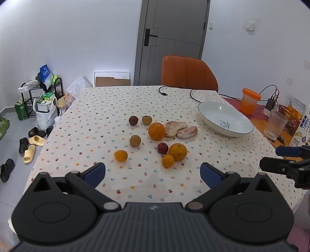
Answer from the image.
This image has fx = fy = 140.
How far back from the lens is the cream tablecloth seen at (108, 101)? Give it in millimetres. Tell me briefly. From the viewpoint of this photo, the cream tablecloth seen at (108, 101) is 506 millimetres away.
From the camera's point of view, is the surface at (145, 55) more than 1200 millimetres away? yes
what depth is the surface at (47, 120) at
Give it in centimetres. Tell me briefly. The surface at (47, 120) has a depth from the camera of 136.3 centimetres.
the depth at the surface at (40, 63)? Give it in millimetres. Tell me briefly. The camera is separated from the surface at (40, 63) by 1354 millimetres.
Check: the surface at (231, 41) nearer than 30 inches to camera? no
